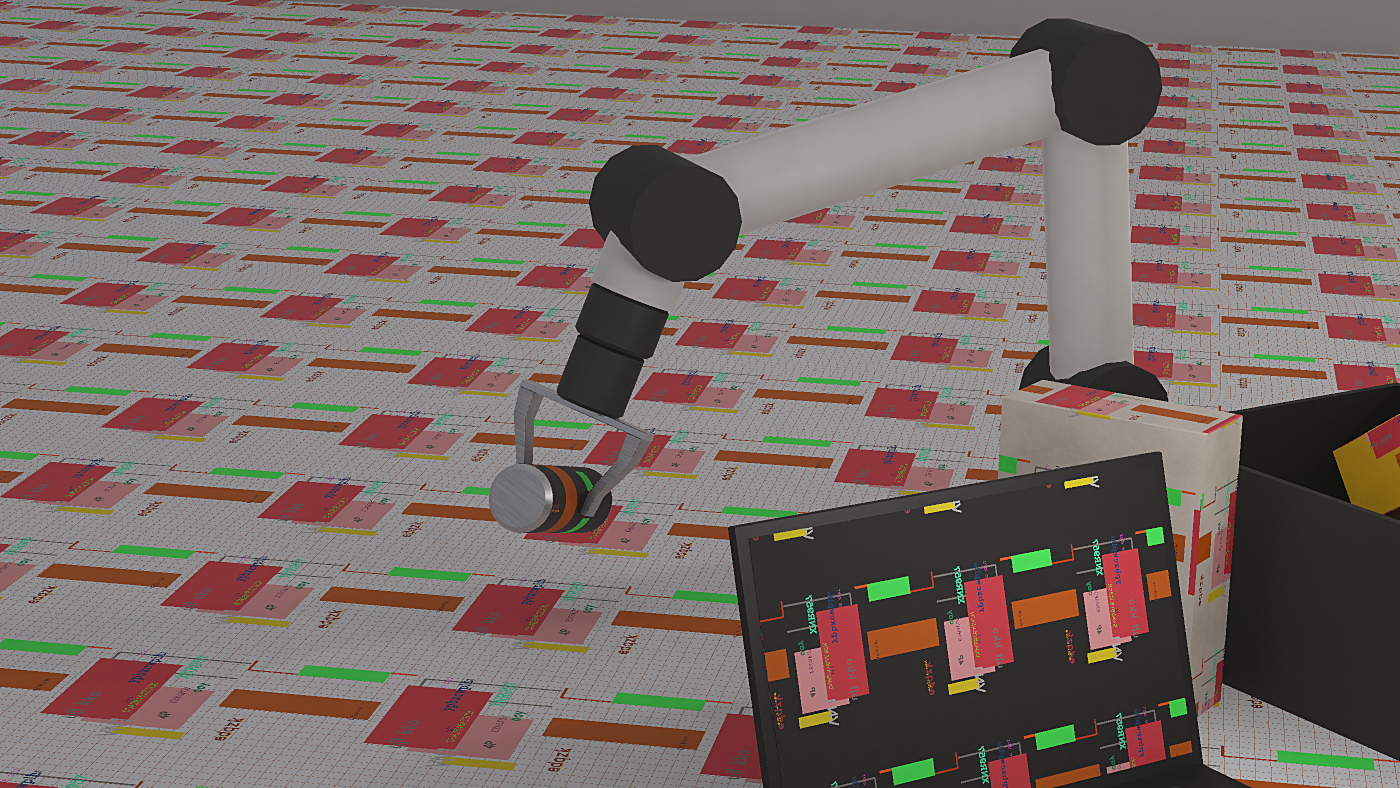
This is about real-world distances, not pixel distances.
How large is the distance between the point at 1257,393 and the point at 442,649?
1150 mm

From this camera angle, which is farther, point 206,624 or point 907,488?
point 907,488

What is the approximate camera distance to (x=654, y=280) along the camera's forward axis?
216.6 cm

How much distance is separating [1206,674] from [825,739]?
0.406m

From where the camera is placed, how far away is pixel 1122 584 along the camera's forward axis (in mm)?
1915

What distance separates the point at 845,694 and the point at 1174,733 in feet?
0.910

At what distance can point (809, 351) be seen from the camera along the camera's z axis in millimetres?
3101

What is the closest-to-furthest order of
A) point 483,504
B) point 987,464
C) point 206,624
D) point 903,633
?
point 903,633, point 206,624, point 483,504, point 987,464

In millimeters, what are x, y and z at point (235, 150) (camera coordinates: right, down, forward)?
(-695, -364, 4212)

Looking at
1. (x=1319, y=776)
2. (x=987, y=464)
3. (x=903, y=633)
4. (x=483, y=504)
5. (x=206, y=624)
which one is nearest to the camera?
(x=903, y=633)

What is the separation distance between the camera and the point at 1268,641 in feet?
6.834

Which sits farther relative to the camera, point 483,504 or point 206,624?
point 483,504

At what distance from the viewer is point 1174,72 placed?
5.253 meters

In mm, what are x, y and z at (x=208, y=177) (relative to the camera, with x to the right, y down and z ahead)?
(-698, -308, 3998)

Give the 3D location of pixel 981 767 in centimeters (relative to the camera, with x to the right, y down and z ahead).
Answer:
(18.4, 24.4, 184.2)

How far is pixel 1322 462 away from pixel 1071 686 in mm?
515

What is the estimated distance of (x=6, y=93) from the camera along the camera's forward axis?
4.670m

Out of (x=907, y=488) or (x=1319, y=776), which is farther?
(x=907, y=488)

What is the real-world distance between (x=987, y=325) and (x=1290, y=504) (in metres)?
1.210

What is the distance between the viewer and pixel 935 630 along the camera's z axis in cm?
182.9

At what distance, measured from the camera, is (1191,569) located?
6.598 ft

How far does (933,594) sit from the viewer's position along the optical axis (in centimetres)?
183.0

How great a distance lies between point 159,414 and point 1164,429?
45.94 inches
